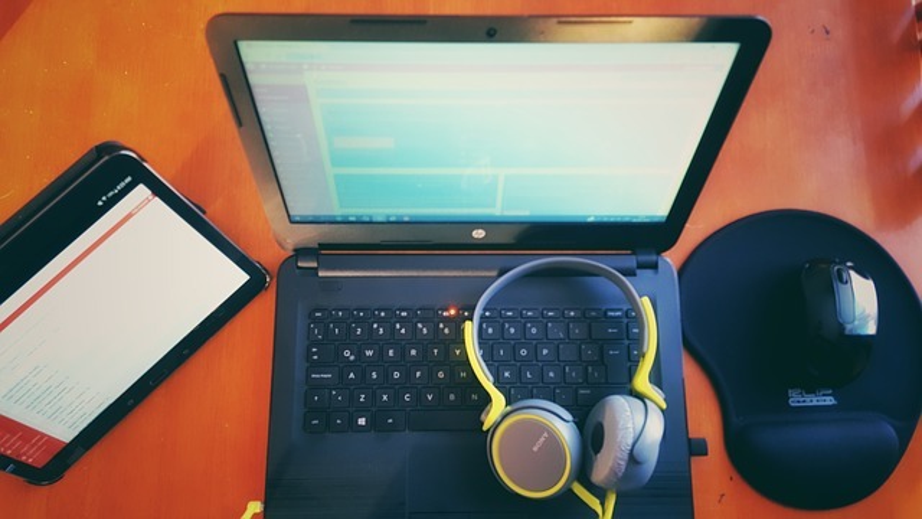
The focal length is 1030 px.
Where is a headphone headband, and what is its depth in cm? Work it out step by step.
Position in the image: (572, 265)
Edge pixels: (464, 336), (656, 323)
Size in the image = sqrt((656 - 464)^2 + (336 - 323)^2) = 192 px
Physical size ≈ 15.0 cm
Depth = focal length * physical size / size in the image = 1030 * 15.0 / 192 = 80.5 cm
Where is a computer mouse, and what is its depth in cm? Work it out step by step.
Position in the image: (837, 320)
Edge pixels: (837, 260), (839, 385)
Size in the image = sqrt((839 - 837)^2 + (385 - 260)^2) = 125 px
Physical size ≈ 9.9 cm
Depth = focal length * physical size / size in the image = 1030 * 9.9 / 125 = 81.6 cm
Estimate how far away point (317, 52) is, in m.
0.707
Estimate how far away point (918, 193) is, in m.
0.905
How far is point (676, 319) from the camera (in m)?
0.859
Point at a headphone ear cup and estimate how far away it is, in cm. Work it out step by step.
Position in the image: (535, 449)
Edge pixels: (522, 401), (549, 496)
Size in the image = sqrt((549 - 522)^2 + (496 - 401)^2) = 99 px
Physical size ≈ 7.5 cm
Depth = focal length * physical size / size in the image = 1030 * 7.5 / 99 = 78.0 cm
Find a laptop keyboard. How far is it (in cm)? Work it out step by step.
Position in the image: (442, 375)
Edge pixels: (307, 378), (636, 349)
Size in the image = sqrt((636 - 307)^2 + (378 - 349)^2) = 330 px
Physical size ≈ 26.9 cm
Depth = focal length * physical size / size in the image = 1030 * 26.9 / 330 = 84.0 cm
